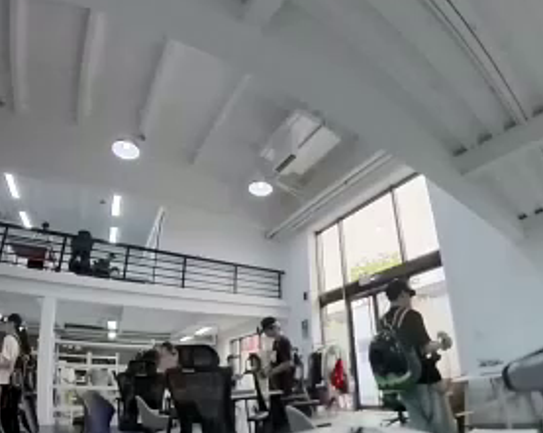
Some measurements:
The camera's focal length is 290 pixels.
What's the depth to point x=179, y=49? That's 5.083 m.
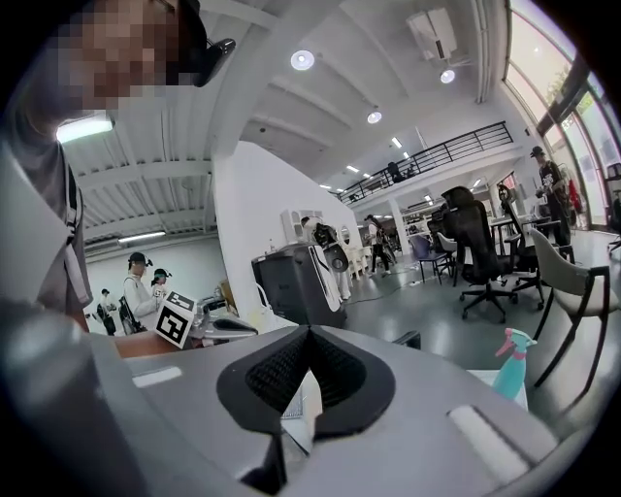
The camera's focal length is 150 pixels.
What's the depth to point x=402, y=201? That's 5.350 m.
